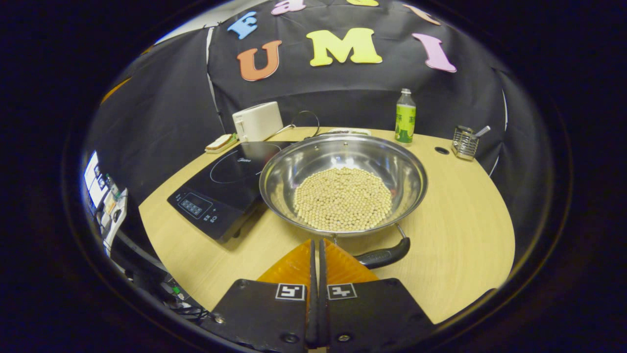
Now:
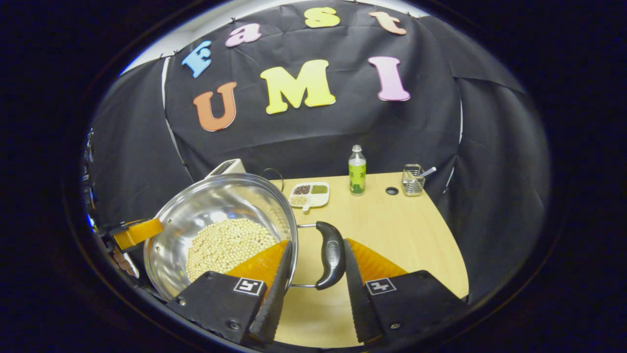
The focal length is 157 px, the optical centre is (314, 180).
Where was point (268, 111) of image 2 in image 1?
[312, 63]
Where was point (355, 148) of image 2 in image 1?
[405, 90]
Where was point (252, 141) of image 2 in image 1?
[291, 90]
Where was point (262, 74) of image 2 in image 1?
[308, 35]
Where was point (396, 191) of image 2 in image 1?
[446, 152]
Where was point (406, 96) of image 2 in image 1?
[453, 69]
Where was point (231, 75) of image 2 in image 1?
[277, 35]
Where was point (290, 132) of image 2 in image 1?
[334, 84]
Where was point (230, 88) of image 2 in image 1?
[276, 44]
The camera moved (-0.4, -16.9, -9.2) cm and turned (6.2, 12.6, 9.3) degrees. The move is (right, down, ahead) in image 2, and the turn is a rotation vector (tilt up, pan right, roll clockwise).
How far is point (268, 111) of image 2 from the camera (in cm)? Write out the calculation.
In image 1: (312, 63)
Lens distortion: too large to triangulate
Estimated depth: about 71.6 cm
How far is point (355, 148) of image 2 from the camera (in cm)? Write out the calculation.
In image 1: (405, 90)
Lens distortion: too large to triangulate
Estimated depth: about 51.1 cm
